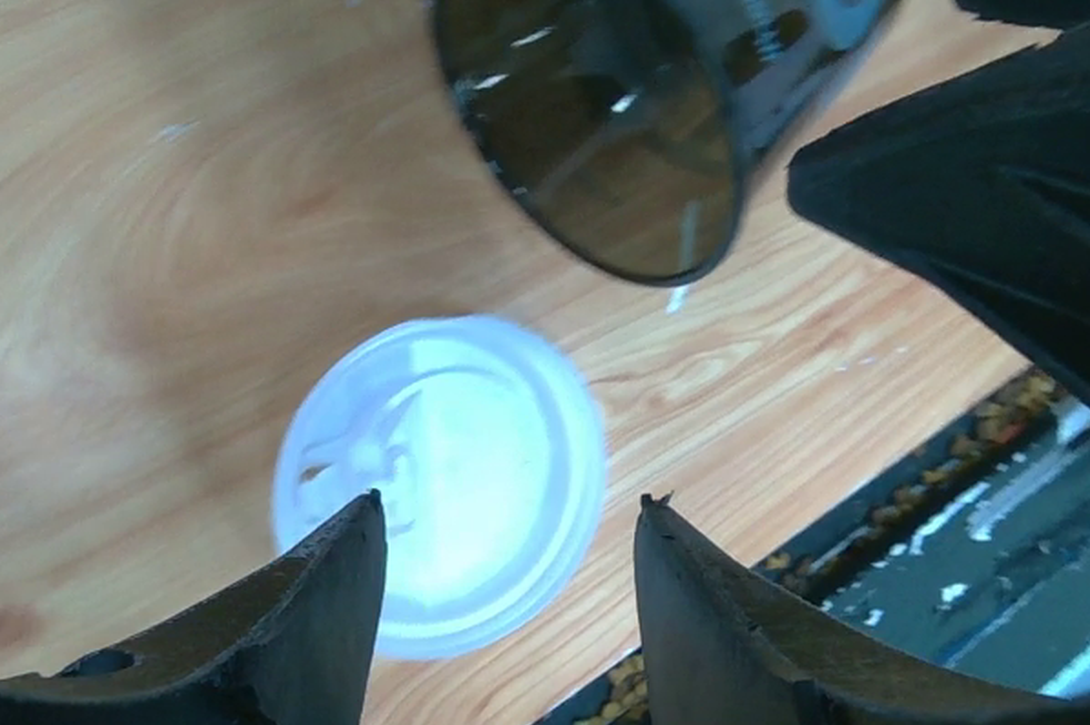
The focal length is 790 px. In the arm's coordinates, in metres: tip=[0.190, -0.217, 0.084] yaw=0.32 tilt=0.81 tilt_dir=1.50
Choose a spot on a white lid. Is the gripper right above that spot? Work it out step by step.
White lid: at (447, 419)
Going straight down, the gripper lands at: (412, 447)
Offset right in the image ≈ 0.009 m
Offset up in the image ≈ 0.006 m
Image right, in the arm's axes = (cos(yaw), sin(yaw)) = (cos(0.32), sin(0.32)) = (0.949, 0.315)
Image up, in the arm's axes = (-sin(yaw), cos(yaw)) = (-0.315, 0.949)
Move = offset right * image right + offset up * image up = 0.009 * (0.949, 0.315) + 0.006 * (-0.315, 0.949) = (0.007, 0.009) m
Goal = tip + move = (0.190, -0.217) + (0.007, 0.009) = (0.197, -0.208) m
Distance to move = sqrt(0.007^2 + 0.009^2) = 0.011 m
Lined up (within 0.02 m)? 0.011 < 0.02, so yes
